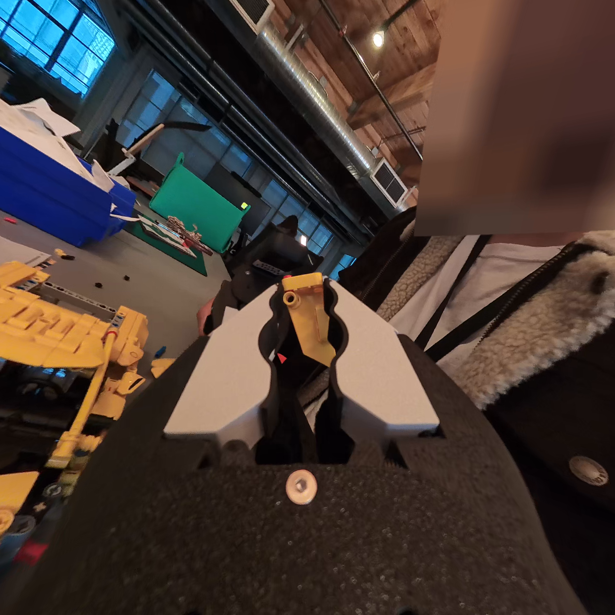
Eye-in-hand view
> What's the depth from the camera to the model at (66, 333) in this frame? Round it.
15 cm
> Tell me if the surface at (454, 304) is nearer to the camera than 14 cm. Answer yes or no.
No
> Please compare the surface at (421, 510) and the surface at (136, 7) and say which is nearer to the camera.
The surface at (421, 510)
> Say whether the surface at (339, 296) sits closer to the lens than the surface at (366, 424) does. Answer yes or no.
No
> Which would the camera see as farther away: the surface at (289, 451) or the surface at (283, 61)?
The surface at (283, 61)
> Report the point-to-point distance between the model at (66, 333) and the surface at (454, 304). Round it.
35 cm
